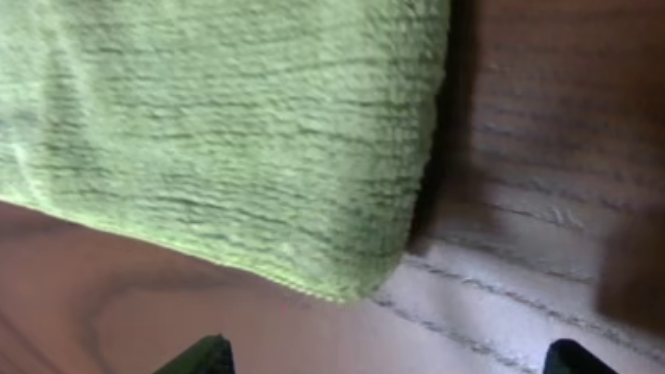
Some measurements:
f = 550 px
sensor-to-spot at pixel (112, 315) distance: 20.3 cm
distance camera to the spot at pixel (302, 173): 12.7 cm
estimated depth of the spot at pixel (594, 95): 9.1 cm
depth reading for the spot at pixel (83, 263): 20.7 cm
depth to the spot at pixel (88, 7): 16.5 cm
